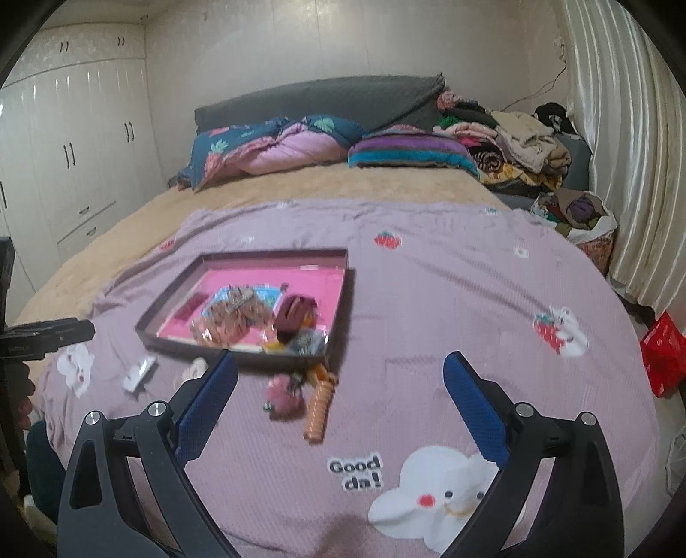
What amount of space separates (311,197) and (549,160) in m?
1.515

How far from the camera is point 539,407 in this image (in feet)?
0.652

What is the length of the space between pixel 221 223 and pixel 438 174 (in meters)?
0.873

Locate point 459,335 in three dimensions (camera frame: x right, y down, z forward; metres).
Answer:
(0.147, 0.066, 0.298)

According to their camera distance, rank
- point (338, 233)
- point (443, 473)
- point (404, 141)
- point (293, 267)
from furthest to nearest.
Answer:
point (404, 141)
point (338, 233)
point (293, 267)
point (443, 473)

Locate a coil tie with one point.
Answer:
[319,405]

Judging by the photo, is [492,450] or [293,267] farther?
[293,267]

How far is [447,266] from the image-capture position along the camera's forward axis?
416 mm

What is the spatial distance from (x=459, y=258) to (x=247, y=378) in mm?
387

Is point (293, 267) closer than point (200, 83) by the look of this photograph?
Yes

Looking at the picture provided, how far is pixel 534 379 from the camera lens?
0.227m

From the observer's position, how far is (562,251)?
404 millimetres

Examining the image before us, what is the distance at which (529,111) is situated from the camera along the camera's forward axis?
1.369m

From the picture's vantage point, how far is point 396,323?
1.083 feet

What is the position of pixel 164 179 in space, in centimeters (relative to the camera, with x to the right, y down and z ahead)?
(-201.1, -117.4, 234.9)

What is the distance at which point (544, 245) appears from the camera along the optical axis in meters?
0.441

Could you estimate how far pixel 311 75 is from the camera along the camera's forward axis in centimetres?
172.7

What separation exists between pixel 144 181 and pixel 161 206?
1567 millimetres
